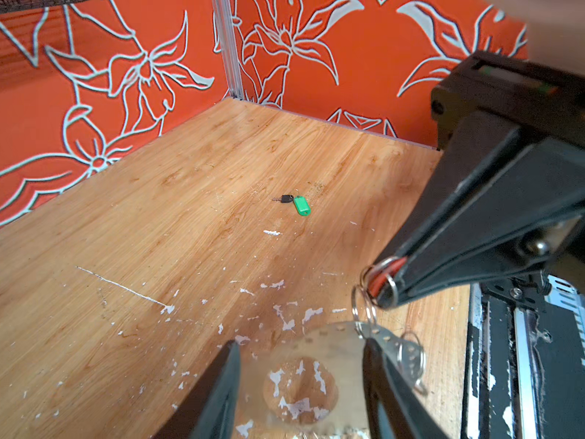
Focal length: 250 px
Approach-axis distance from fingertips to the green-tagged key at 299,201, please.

35.5 cm

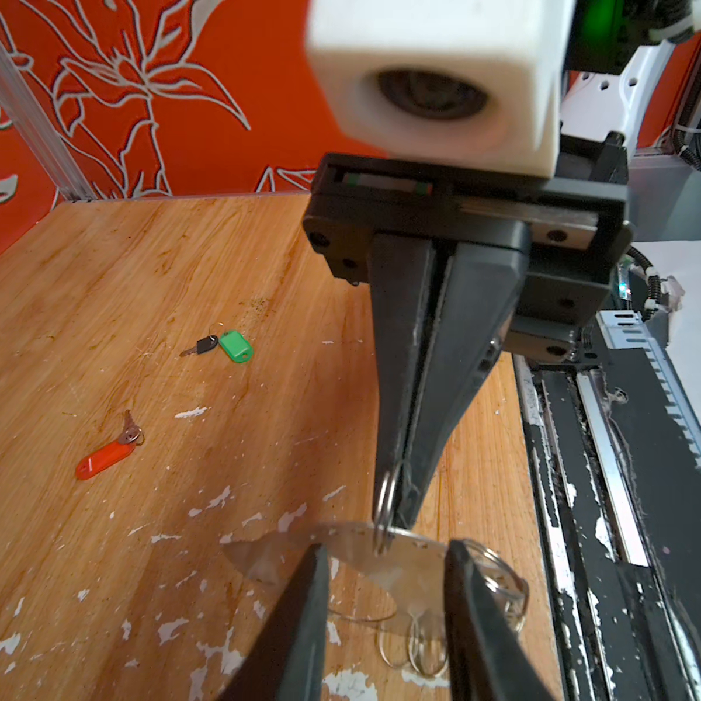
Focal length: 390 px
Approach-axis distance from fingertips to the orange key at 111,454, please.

20.0 cm

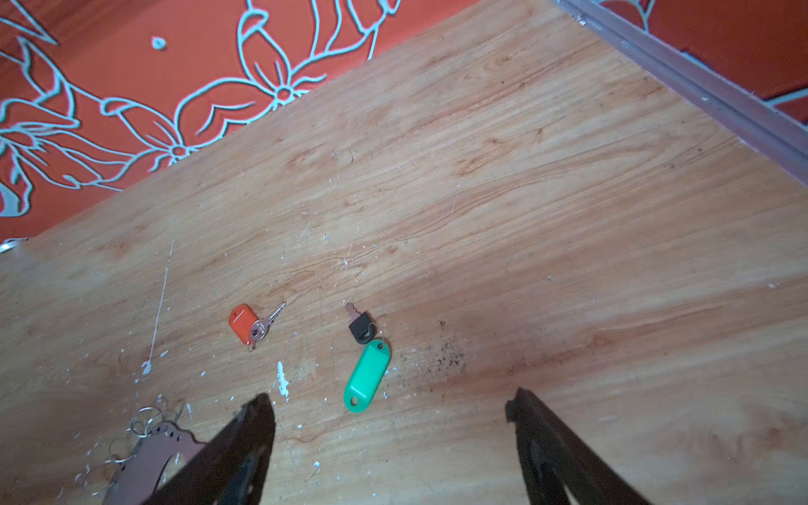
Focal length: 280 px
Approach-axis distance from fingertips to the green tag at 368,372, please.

8.5 cm

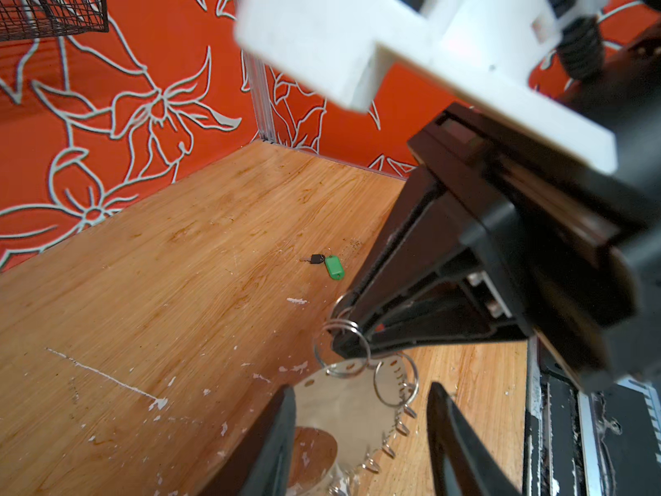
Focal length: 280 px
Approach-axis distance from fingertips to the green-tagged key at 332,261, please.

32.1 cm

